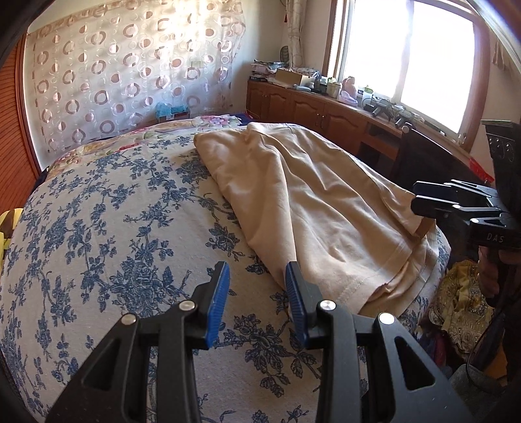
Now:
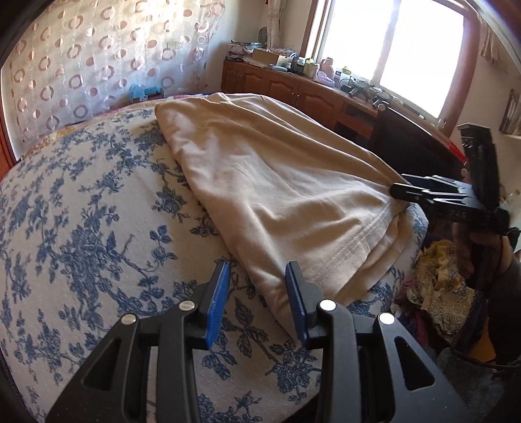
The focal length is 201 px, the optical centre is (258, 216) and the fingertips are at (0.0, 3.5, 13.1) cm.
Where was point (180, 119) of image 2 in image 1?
[222, 152]
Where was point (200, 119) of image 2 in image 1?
[241, 153]
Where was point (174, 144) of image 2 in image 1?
[219, 179]
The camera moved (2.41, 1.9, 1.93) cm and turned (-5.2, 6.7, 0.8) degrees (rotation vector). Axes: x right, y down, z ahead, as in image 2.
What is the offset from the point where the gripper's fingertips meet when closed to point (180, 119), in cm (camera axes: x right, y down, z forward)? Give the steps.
Match in image 1: (222, 152)
Lens distortion: too large to triangulate
Depth by eye ≈ 23.9 cm
Right of the camera ≈ -10.8 cm
Down from the camera ≈ -13.3 cm
Offset = (right, down, depth) - fingertips = (-10.8, -13.3, 23.9) - (0.0, 3.5, 13.1) = (-10.8, -16.8, 10.8) cm
If I closed now, would that point be between the fingertips? no
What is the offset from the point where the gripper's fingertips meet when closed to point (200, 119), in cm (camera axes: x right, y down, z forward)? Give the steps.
Match in image 1: (241, 153)
Lens distortion: too large to triangulate
Depth by eye ≈ 23.6 cm
Right of the camera ≈ -7.8 cm
Down from the camera ≈ -12.9 cm
Offset = (right, down, depth) - fingertips = (-7.8, -12.9, 23.6) - (0.0, 3.5, 13.1) = (-7.8, -16.4, 10.5) cm
If I closed now, would that point be between the fingertips? no
